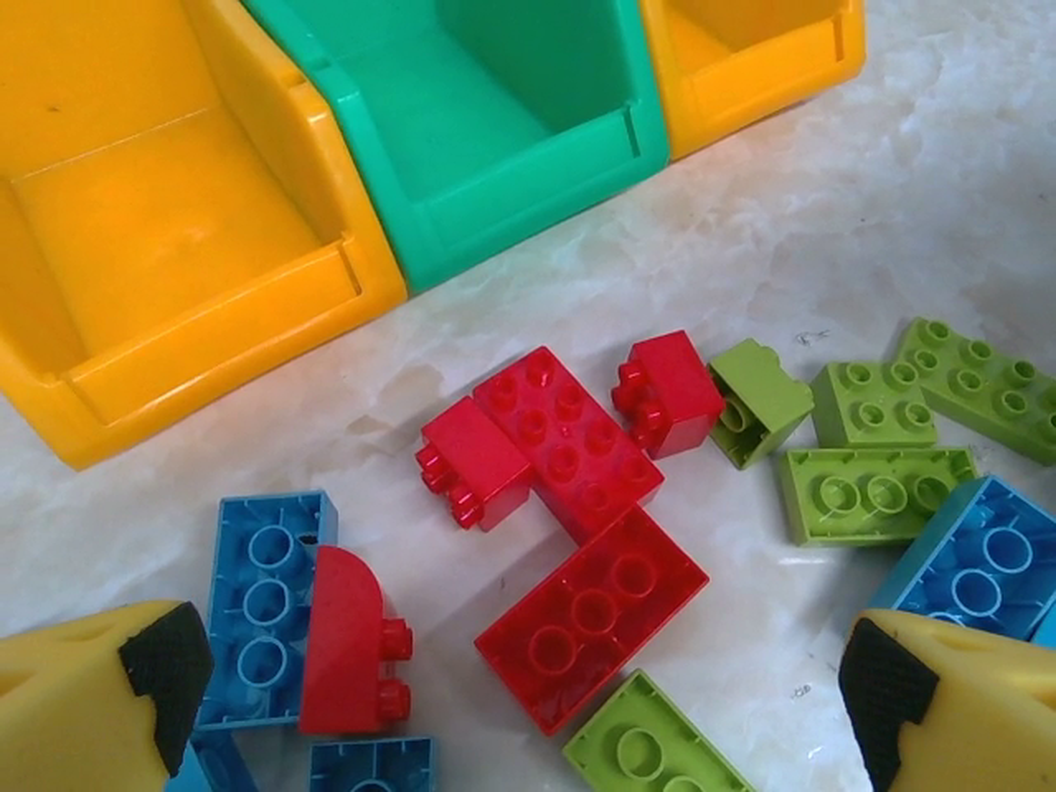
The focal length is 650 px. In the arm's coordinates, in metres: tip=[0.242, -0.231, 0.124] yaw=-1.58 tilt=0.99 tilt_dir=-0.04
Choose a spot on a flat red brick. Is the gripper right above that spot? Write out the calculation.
Flat red brick: pixel (593, 616)
Spot straight below the gripper: (500, 711)
Offset right in the picture ≈ 0.026 m
Offset up in the picture ≈ 0.024 m
Picture right, in the arm's axes = (cos(yaw), sin(yaw)) = (cos(-1.58), sin(-1.58)) = (-0.009, -1.000)
Picture up, in the arm's axes = (-sin(yaw), cos(yaw)) = (1.000, -0.009)
Move = offset right × picture right + offset up × picture up = 0.026 × (-0.009, -1.000) + 0.024 × (1.000, -0.009) = (0.024, -0.026) m
New position = tip + move = (0.242, -0.231) + (0.024, -0.026) = (0.266, -0.257) m
Length of the move = √(0.024² + (-0.026)²) = 0.035 m
Lined up (within 0.02 m)? 0.035 ≥ 0.02, so no
